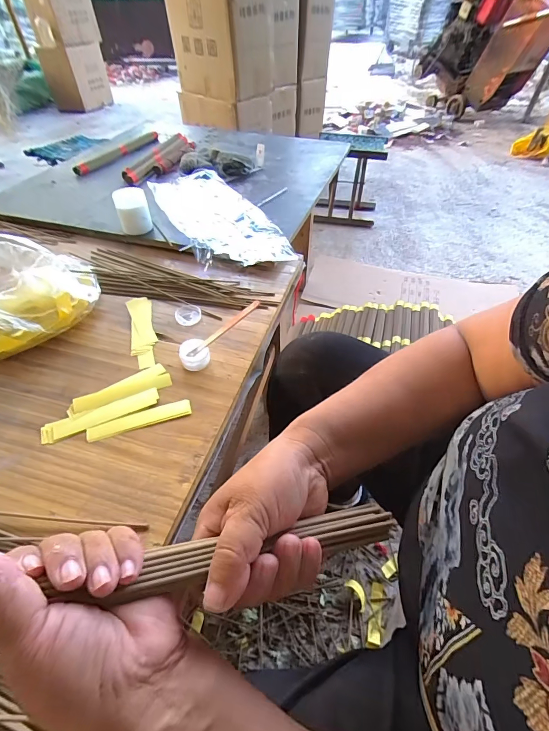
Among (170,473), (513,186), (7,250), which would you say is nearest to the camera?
(170,473)

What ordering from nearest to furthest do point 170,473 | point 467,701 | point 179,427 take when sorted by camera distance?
point 467,701 → point 170,473 → point 179,427

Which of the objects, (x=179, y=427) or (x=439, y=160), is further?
(x=439, y=160)

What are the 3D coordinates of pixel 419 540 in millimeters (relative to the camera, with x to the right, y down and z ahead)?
(136, 163, 328)

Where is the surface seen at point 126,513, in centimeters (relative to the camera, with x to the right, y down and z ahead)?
(-13.9, 13.9, 32.9)

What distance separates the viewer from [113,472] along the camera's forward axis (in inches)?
14.05

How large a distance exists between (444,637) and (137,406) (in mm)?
347

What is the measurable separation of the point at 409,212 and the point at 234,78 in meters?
1.035

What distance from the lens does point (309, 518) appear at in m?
0.236

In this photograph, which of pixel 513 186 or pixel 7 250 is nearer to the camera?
pixel 7 250

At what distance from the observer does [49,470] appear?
358mm

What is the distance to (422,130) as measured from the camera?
234.9 centimetres

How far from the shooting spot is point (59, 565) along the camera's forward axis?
0.174 metres

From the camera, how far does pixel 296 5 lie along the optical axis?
5.465 ft

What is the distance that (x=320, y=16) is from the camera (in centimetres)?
177.9

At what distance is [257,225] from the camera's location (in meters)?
0.655

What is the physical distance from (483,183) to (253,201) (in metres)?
1.709

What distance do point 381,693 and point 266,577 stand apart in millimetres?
180

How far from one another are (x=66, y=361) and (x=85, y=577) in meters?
0.358

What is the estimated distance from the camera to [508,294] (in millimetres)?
1207

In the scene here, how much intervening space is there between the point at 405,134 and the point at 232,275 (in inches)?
94.35

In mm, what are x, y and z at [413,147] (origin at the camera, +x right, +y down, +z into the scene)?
(863, -1356, 2189)

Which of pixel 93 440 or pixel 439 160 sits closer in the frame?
pixel 93 440
